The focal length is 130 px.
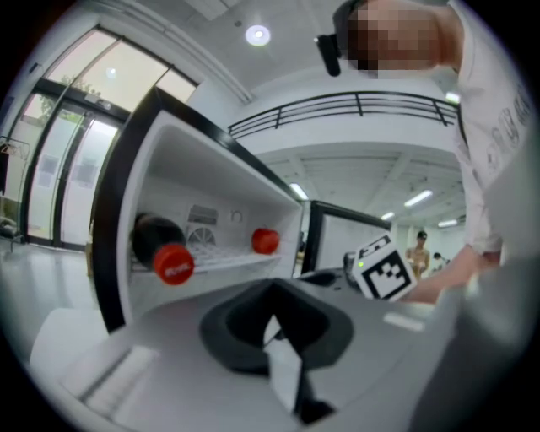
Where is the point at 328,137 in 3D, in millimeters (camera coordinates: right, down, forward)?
(821, -1118, 1548)

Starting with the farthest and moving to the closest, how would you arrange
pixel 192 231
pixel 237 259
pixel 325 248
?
pixel 325 248
pixel 192 231
pixel 237 259

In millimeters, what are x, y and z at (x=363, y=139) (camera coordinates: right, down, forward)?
(1200, -990, 1290)

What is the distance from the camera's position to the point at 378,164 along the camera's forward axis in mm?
1906

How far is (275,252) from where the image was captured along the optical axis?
388 mm

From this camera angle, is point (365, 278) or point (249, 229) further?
point (249, 229)

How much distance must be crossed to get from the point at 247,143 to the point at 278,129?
2.333 feet

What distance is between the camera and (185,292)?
286 millimetres

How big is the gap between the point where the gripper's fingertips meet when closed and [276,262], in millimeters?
292

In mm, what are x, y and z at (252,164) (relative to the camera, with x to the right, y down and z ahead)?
(-27, -78, 184)

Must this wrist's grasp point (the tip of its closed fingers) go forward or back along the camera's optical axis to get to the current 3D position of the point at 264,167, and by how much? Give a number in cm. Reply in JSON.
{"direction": "forward", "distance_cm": 9.9}

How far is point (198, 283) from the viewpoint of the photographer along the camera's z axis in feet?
1.059

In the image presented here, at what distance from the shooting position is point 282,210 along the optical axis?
1.325ft

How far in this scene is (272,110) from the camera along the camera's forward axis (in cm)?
235.4

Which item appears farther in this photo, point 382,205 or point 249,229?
point 382,205

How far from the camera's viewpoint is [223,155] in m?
0.142

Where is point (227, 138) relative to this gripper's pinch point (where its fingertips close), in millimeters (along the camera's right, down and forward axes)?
(-62, -149, 30)

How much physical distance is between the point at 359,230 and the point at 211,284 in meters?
0.534

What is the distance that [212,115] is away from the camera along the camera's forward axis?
255.3 cm

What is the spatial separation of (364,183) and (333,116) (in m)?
1.876

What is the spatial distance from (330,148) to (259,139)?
53.45 inches

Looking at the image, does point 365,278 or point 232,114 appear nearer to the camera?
point 365,278

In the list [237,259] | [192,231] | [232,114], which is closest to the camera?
[237,259]

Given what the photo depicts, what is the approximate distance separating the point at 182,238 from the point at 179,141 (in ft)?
0.356

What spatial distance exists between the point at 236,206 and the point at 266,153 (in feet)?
6.451

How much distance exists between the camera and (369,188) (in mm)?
2831

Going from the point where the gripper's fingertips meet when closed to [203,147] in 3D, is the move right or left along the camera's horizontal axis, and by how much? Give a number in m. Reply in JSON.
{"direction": "left", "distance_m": 0.084}
